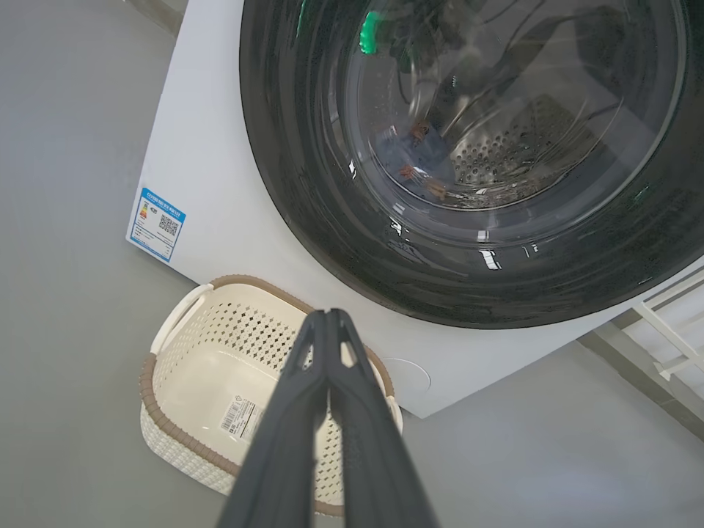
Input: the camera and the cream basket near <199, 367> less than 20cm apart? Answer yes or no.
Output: no
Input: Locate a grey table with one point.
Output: no grey table in view
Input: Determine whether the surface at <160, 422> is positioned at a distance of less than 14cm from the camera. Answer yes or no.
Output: no
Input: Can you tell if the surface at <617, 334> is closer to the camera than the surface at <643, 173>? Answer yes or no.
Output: no
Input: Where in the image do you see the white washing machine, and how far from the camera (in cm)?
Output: <213, 182>, 42.6cm
